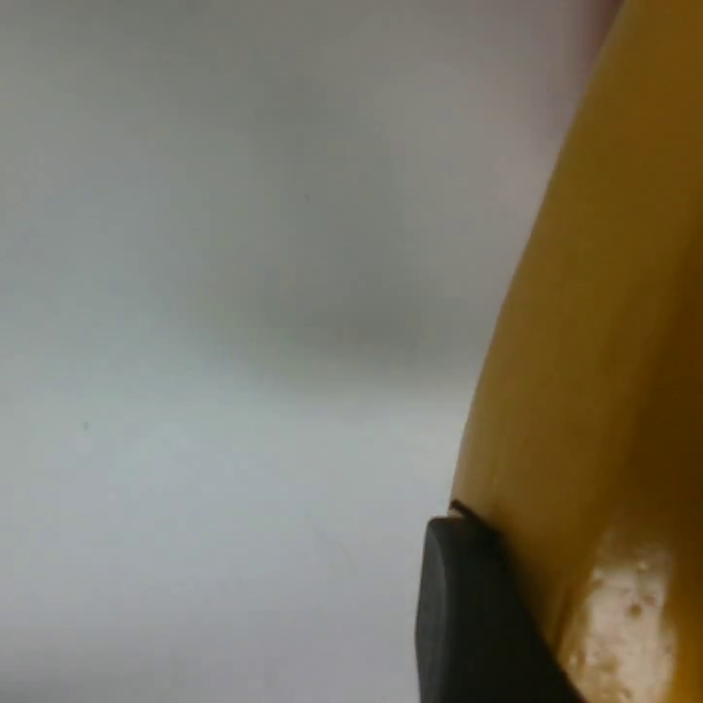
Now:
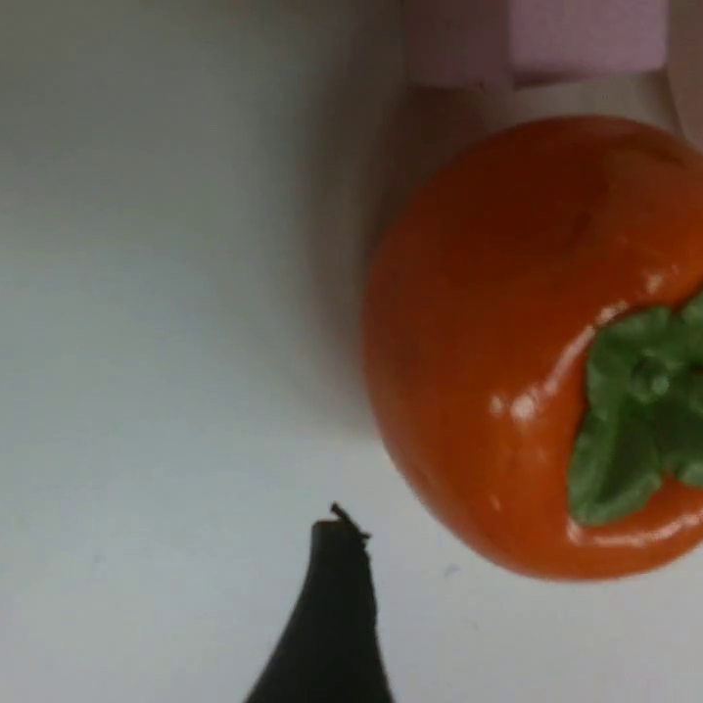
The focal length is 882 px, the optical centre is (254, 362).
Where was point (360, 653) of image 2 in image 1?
on the gripper
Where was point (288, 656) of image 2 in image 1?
on the gripper
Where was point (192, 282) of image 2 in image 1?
out of view
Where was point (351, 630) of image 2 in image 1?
on the gripper
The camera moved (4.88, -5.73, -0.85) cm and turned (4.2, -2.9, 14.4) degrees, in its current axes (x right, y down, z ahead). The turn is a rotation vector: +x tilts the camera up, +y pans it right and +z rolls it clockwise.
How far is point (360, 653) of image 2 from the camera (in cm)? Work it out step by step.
Match in image 1: it moves with the camera, so can't triangulate
Estimated depth ~ 8.2 cm
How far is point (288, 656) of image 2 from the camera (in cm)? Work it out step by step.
Match in image 1: it moves with the camera, so can't triangulate
Estimated depth ~ 8.2 cm
